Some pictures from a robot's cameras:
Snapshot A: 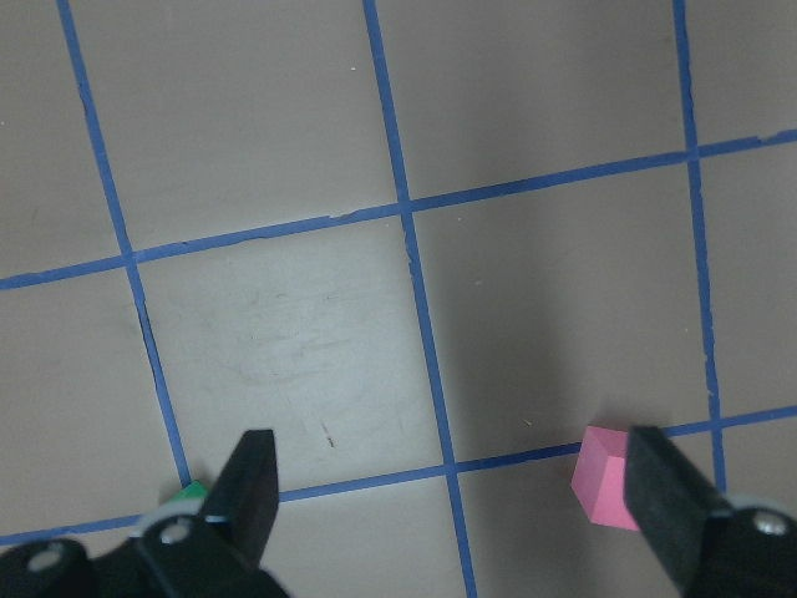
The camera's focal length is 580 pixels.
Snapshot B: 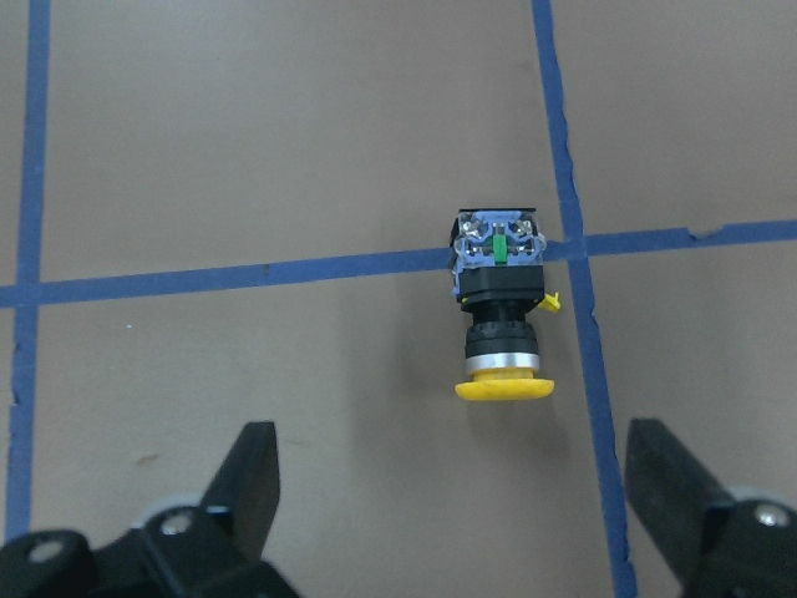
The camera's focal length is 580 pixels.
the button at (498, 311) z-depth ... 22.9 cm
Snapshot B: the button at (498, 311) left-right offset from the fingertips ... 2.2 cm right
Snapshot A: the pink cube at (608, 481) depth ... 45.5 cm
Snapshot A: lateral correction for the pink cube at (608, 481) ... right
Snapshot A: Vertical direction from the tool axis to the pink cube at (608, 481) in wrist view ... down
